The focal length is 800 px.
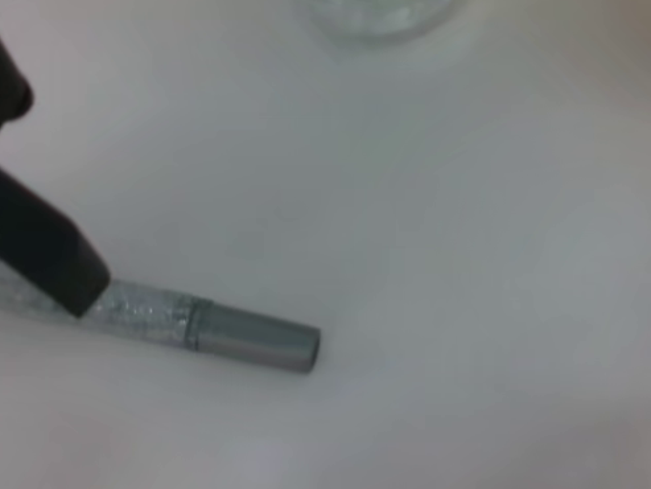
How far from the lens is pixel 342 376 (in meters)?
0.211

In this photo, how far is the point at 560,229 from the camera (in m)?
0.216

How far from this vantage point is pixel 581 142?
0.733 feet

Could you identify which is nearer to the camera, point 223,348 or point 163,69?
point 223,348

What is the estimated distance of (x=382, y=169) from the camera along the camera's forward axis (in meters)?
0.226

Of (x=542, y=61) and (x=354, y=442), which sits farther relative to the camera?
(x=542, y=61)

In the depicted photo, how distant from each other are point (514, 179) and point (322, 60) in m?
0.066

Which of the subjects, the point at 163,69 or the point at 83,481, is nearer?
the point at 83,481

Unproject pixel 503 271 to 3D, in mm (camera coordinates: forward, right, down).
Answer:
(214, 48, 7)

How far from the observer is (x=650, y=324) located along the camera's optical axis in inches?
8.14

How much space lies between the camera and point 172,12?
0.247 m

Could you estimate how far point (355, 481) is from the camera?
0.665 ft

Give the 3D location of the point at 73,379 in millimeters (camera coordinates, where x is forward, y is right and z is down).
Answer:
(216, -67, 36)

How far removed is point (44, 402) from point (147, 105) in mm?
89

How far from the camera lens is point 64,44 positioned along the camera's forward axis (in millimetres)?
246

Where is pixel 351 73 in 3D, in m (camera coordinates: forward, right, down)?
(0.235, 0.008, -0.050)

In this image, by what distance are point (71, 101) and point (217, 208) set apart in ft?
0.183

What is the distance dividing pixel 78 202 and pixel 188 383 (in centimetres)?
6.1

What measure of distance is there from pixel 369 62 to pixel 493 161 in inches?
1.86

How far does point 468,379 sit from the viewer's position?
0.207 meters

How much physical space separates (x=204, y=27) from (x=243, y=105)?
0.095 feet
